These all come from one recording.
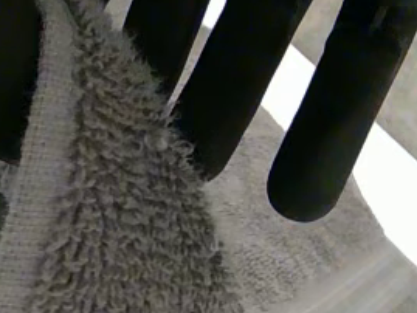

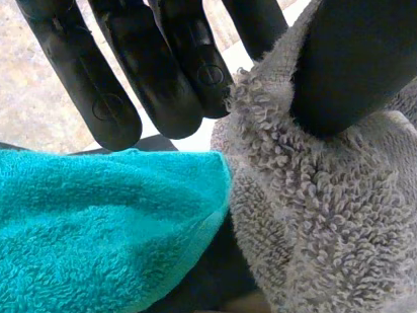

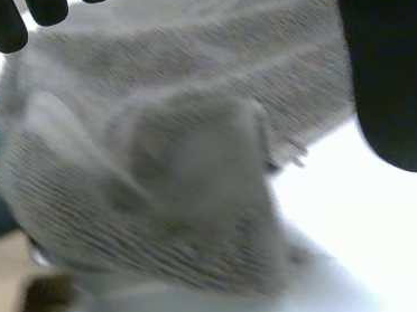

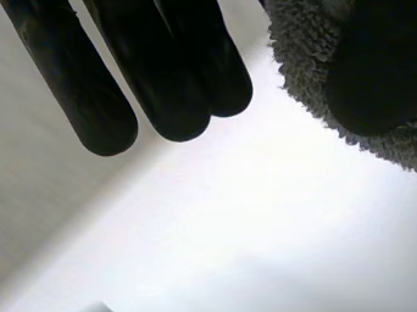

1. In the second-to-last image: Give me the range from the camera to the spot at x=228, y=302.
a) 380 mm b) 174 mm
b) 174 mm
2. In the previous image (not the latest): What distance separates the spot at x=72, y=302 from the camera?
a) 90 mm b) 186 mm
b) 186 mm
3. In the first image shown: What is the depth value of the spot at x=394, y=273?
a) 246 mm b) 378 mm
b) 378 mm
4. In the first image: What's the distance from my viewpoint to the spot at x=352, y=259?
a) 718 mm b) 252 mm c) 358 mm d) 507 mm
c) 358 mm
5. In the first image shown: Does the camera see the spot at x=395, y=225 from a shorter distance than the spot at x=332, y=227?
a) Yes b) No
b) No
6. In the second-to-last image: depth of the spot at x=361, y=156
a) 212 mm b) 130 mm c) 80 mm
a) 212 mm
